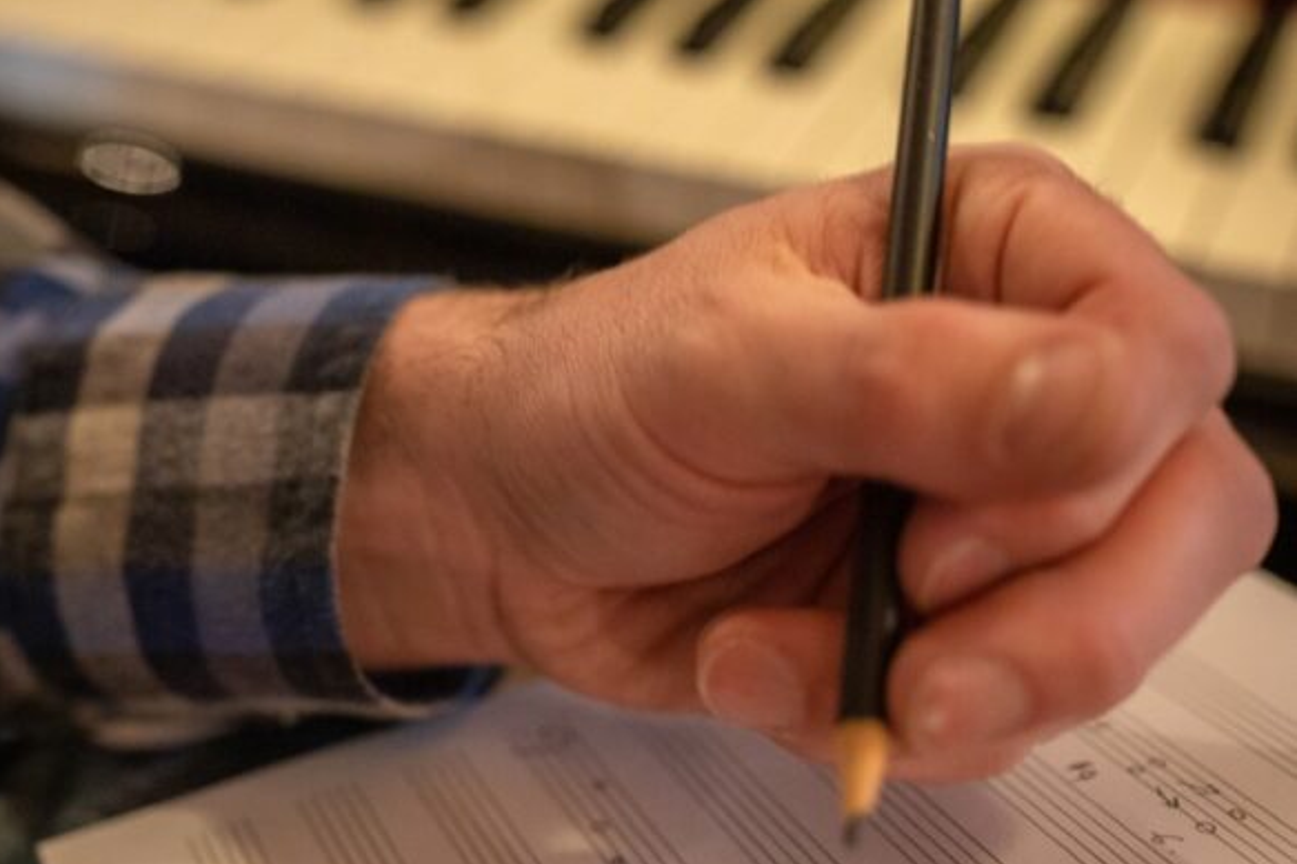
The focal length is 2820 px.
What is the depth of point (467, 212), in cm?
58.6
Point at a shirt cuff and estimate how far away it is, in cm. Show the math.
Pixel: (192, 505)
Edge pixels: (174, 734), (216, 283)
Size in the image = √((216 − 174)² + (734 − 283)²) = 453 px
True size ≈ 7.6 cm
Distance = focal length × true size / size in the image = 2820 × 7.6 / 453 = 47.3 cm
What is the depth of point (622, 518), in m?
0.419
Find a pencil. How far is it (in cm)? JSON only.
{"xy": [911, 209], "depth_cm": 38.2}
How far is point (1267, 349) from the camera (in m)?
0.513
